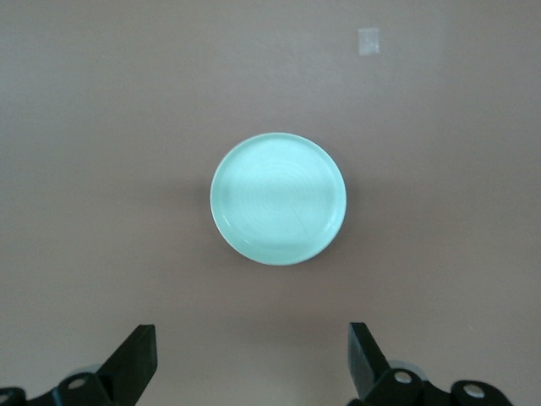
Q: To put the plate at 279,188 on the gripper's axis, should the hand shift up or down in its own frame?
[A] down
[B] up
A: [B] up
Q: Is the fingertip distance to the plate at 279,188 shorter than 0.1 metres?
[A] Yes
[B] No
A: [B] No
